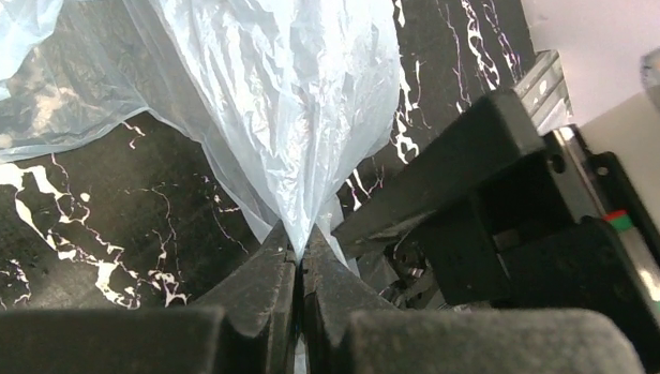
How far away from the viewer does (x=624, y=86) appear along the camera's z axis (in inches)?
22.44

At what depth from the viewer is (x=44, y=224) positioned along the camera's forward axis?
8.18 inches

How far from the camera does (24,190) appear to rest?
0.202 metres

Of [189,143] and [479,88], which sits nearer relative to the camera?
[189,143]

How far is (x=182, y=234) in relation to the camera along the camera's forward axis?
25.6 centimetres

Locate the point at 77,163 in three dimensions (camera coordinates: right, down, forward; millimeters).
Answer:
(-123, -11, 218)

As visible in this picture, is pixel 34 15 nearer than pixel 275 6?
No

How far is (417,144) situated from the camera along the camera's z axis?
15.85 inches

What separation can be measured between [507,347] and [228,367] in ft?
0.074

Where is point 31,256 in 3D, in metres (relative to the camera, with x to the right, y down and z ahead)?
(-0.137, 0.032, 0.204)

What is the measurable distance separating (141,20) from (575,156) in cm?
18.9

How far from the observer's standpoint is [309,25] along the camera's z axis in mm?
140

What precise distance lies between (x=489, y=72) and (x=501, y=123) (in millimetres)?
387

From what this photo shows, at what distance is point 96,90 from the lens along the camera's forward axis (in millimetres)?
218

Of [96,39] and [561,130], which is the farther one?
[96,39]

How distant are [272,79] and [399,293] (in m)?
0.283

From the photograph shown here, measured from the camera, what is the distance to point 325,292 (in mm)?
88

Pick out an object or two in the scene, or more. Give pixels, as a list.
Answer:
- film (267, 55)
